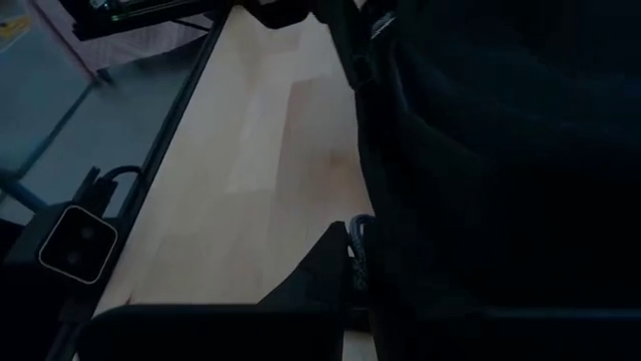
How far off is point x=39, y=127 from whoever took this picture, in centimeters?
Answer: 213.5
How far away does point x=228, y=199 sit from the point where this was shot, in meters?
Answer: 0.258
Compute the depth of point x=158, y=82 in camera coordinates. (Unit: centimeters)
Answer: 215.1
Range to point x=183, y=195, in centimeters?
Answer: 27.2
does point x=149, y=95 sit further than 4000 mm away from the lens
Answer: Nope.
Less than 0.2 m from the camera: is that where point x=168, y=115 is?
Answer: Nope.
